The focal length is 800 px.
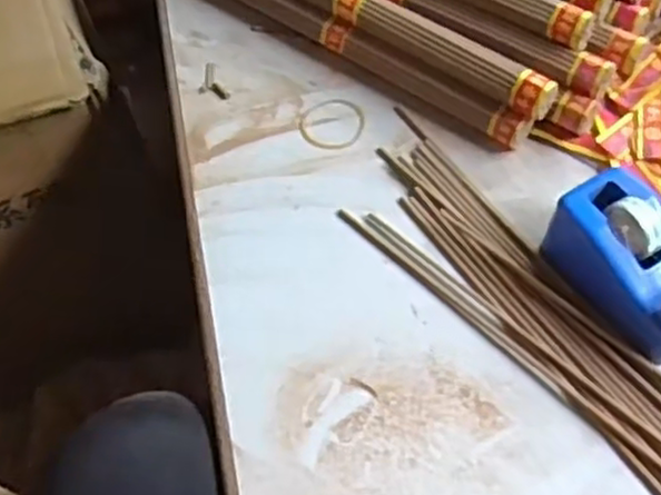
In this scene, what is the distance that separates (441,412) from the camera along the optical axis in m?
0.44

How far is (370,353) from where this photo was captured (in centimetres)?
45.6

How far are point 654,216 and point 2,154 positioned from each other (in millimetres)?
494

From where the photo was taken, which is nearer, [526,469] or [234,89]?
[526,469]

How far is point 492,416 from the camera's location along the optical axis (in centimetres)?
43.2

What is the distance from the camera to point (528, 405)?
17.04 inches

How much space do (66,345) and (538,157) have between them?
1.868 feet

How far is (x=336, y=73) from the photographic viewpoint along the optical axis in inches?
22.53

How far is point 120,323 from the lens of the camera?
0.87m

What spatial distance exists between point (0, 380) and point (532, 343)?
70.8 cm

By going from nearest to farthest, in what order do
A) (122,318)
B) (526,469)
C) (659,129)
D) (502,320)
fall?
(526,469) < (502,320) < (659,129) < (122,318)

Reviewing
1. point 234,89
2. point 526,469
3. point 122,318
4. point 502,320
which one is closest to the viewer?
point 526,469

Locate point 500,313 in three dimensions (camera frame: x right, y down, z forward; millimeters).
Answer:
(99, 38, 465)

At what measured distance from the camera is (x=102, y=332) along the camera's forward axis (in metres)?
0.87

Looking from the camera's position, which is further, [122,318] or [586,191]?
[122,318]

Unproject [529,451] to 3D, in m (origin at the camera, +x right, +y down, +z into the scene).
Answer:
(0.103, 0.106, 0.420)

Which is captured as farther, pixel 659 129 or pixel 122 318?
pixel 122 318

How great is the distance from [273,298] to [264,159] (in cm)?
10.8

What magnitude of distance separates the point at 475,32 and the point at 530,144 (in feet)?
0.28

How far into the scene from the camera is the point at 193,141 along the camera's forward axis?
54.5cm

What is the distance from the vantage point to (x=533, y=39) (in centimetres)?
52.4

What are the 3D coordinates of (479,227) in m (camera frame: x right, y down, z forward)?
(0.092, -0.013, 0.495)

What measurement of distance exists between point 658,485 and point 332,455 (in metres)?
0.17
